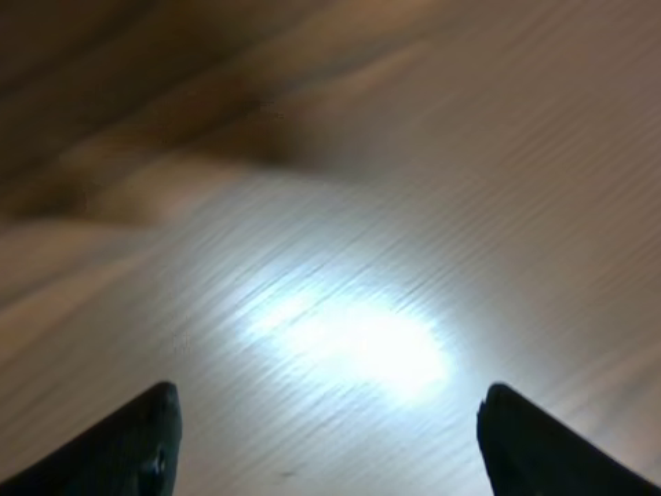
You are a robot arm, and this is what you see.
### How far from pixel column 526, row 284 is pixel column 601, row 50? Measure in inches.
3.3 inches

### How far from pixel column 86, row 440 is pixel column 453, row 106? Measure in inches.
5.0 inches

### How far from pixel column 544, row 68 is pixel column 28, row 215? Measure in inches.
6.3 inches

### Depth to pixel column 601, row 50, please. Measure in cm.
14.4 centimeters

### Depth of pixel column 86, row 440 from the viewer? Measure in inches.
2.7 inches

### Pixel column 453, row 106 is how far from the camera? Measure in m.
0.140 meters

